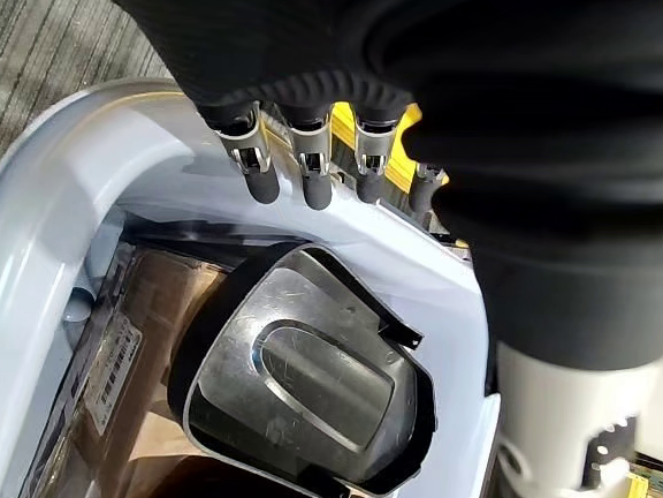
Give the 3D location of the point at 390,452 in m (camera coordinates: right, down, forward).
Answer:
(0.058, 0.200, 0.338)

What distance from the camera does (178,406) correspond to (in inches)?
7.19

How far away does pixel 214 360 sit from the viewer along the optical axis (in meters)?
0.213

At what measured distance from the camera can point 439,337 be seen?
39.9cm

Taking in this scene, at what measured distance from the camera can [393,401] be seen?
0.334 metres

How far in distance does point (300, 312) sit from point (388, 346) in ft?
0.353

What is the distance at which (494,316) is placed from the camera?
0.064 meters

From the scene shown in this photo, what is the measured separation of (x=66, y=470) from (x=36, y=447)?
5.23 inches

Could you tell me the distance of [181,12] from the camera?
0.064 meters

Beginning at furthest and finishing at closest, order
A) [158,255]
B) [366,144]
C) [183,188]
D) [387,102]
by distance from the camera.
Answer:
[158,255] > [183,188] > [366,144] > [387,102]

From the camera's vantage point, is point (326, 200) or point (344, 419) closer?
point (326, 200)

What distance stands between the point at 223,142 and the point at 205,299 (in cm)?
12.5

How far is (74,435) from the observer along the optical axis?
25.4 centimetres

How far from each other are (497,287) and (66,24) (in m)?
0.664

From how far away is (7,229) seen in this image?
9.2cm

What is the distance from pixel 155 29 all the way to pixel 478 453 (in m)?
0.417

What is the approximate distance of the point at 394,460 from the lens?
13.53 inches

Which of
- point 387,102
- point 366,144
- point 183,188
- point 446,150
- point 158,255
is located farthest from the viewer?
point 158,255

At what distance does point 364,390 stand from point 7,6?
62.5 centimetres

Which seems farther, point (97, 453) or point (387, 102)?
point (97, 453)

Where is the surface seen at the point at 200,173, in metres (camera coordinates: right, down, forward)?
(-0.057, -0.033, 0.163)

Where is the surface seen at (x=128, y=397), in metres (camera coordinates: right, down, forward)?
(-0.126, 0.092, 0.220)

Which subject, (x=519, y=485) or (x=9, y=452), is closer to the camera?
(x=519, y=485)
